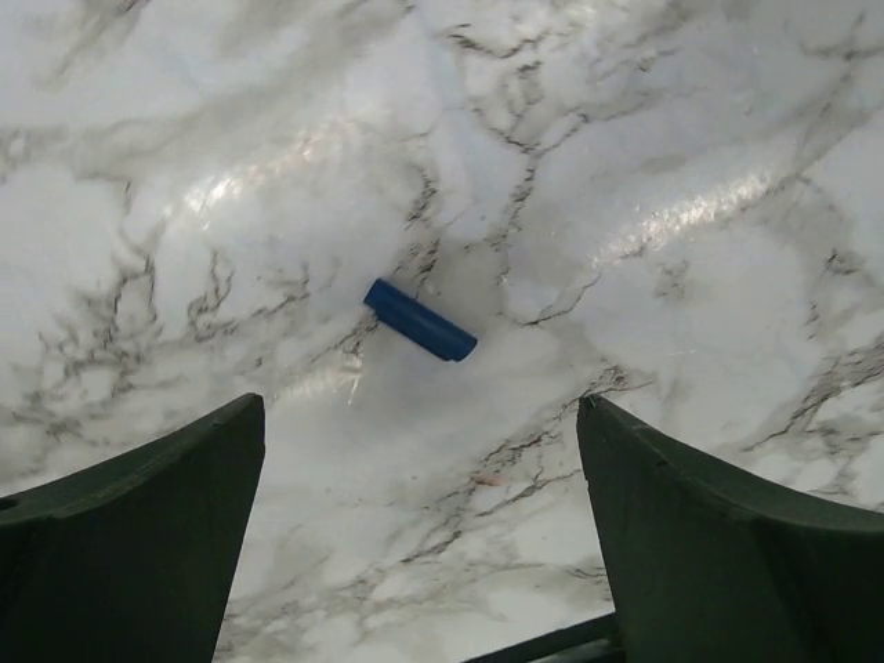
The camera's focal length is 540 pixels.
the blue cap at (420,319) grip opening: 13 millimetres
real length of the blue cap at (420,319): 42 millimetres
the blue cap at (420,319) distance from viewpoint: 191 millimetres
